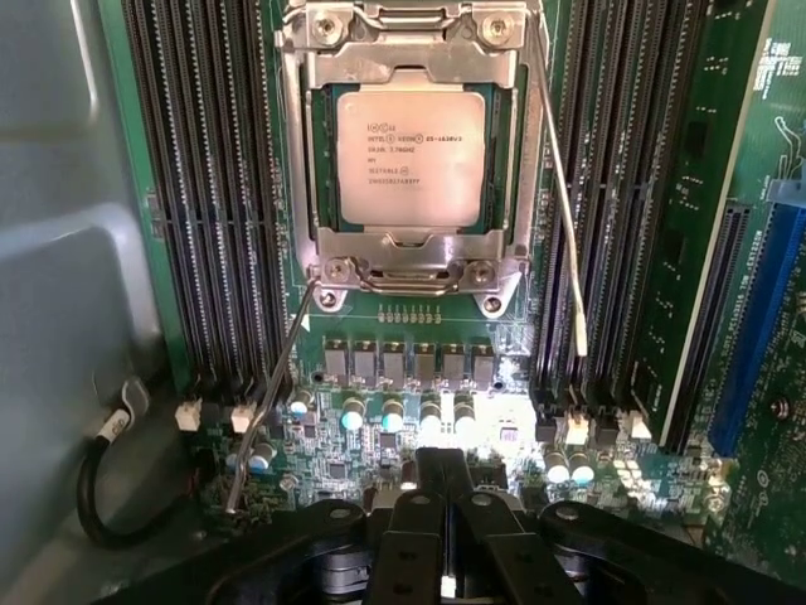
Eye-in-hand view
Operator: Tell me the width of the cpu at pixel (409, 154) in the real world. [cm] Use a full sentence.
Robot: The real-world width of the cpu at pixel (409, 154) is close to 4.3 centimetres.
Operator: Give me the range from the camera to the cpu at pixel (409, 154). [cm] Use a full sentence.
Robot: The z-distance from the camera to the cpu at pixel (409, 154) is 14.5 centimetres.
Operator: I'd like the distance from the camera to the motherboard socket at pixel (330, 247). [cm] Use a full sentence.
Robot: The distance from the camera to the motherboard socket at pixel (330, 247) comes out to 15.7 centimetres.
